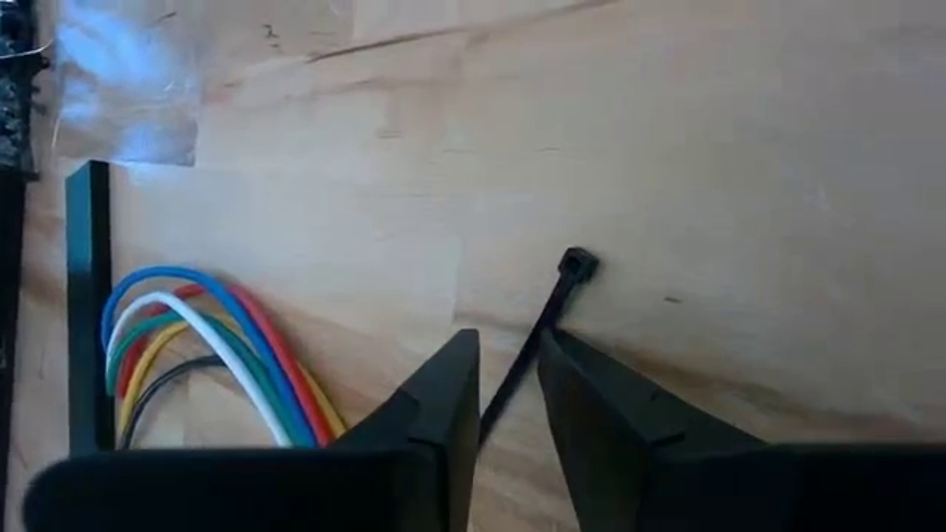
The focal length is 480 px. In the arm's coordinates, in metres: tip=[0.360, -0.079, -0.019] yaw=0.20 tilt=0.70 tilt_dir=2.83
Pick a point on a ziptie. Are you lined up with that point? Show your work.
Ziptie: at (535, 339)
Spot straight below the gripper: (520, 355)
Gap right in the picture: about 0.012 m
Gap up in the picture: about 0.007 m
Picture right, in the arm's axes = (cos(yaw), sin(yaw)) = (cos(0.20), sin(0.20)) = (0.980, 0.199)
Picture up, in the arm's axes = (-sin(yaw), cos(yaw)) = (-0.199, 0.980)
Move = gap right * picture right + gap up * picture up = 0.012 * (0.980, 0.199) + 0.007 * (-0.199, 0.980) = (0.010, 0.009) m
Goal = tip + move = (0.360, -0.079) + (0.010, 0.009) = (0.370, -0.070) m
Distance to move = sqrt(0.010^2 + 0.009^2) = 0.013 m
Lined up (within 0.02 m)? 0.013 < 0.02, so yes
